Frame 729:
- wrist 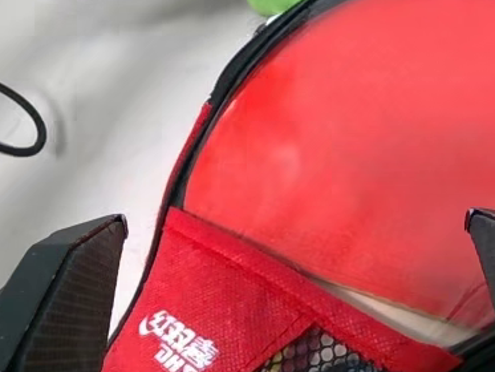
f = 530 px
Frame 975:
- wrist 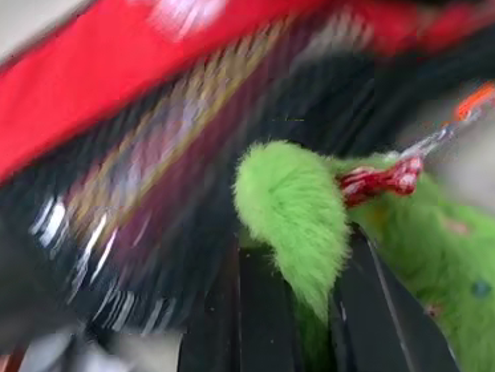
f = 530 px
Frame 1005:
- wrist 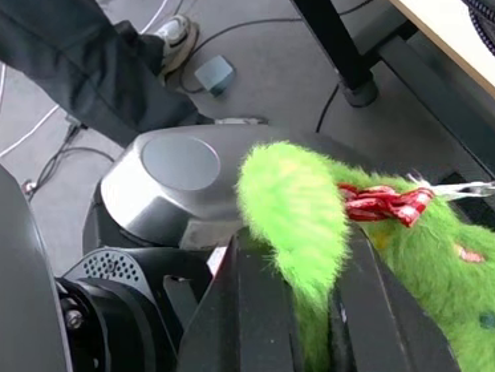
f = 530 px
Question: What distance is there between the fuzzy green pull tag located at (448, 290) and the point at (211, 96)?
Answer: ~1155 mm

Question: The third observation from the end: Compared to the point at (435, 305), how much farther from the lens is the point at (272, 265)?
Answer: ~25 mm

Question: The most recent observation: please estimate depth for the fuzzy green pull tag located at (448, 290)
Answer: ~94 mm

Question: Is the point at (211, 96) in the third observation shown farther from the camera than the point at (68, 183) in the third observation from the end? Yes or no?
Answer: yes

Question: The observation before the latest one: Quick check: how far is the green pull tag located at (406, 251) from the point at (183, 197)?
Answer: ~57 mm

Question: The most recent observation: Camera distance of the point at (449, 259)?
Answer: ~95 mm

